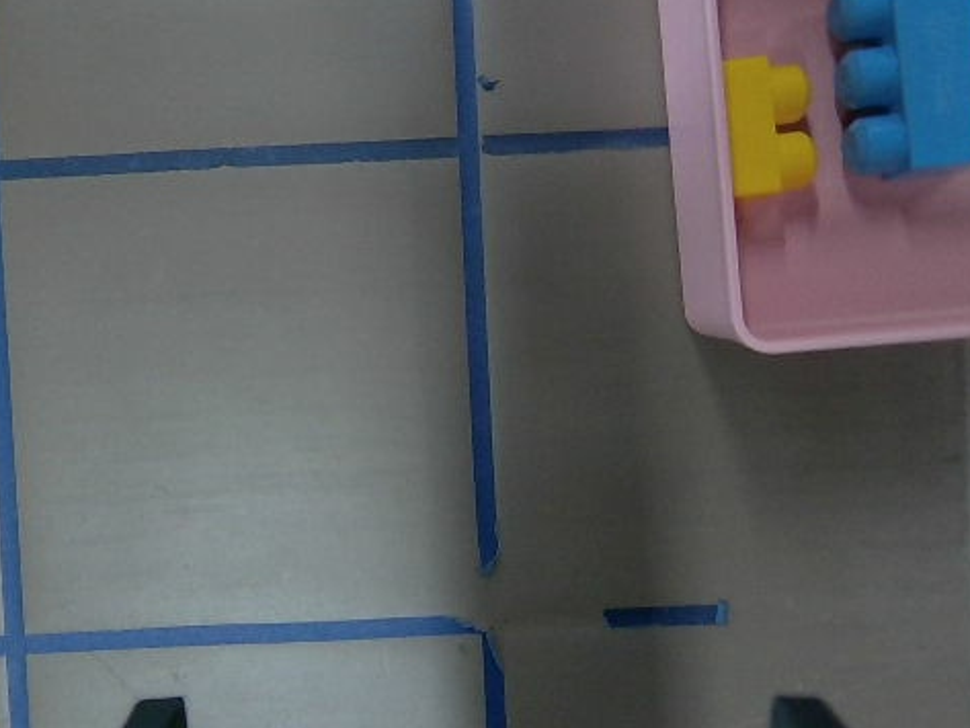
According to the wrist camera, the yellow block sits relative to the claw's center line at 15 centimetres up.
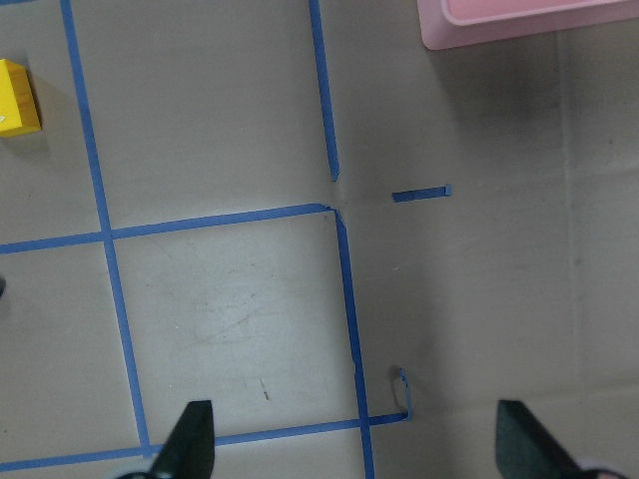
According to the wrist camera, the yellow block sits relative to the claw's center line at 14 centimetres up.
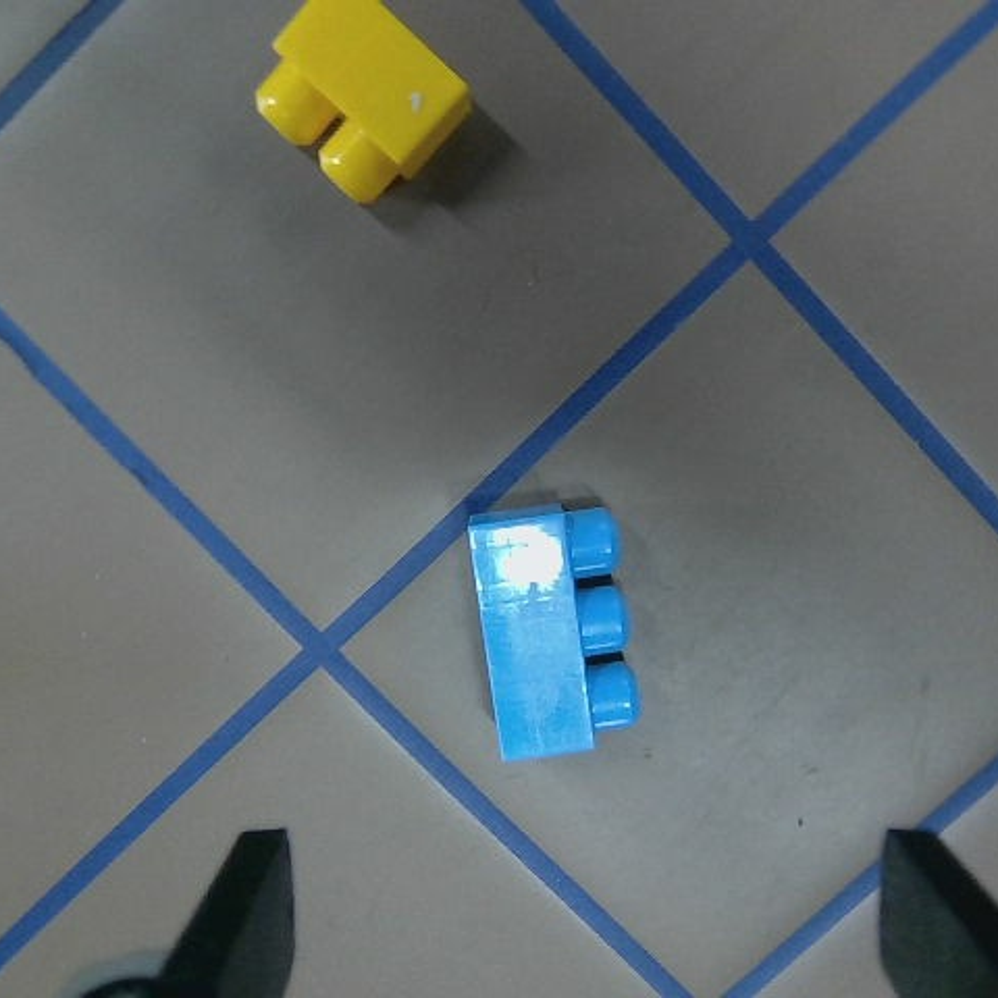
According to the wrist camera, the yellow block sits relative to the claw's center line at 19 centimetres up.
